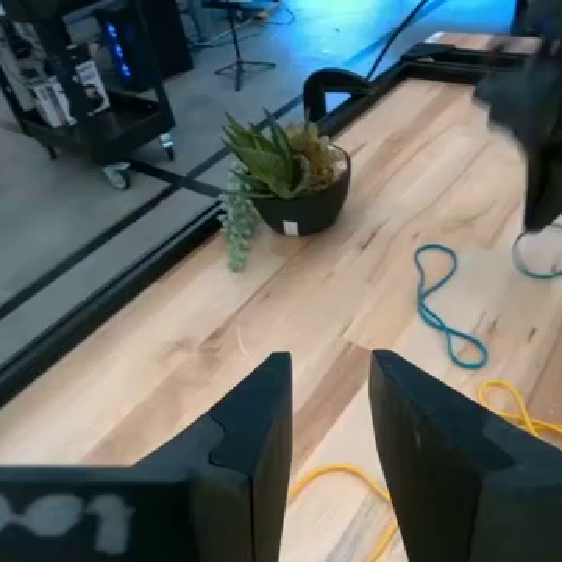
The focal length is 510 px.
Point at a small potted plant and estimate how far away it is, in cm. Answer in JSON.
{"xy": [291, 170], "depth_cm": 43.0}
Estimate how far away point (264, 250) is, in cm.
48.6
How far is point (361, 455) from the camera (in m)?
0.32
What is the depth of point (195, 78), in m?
3.36
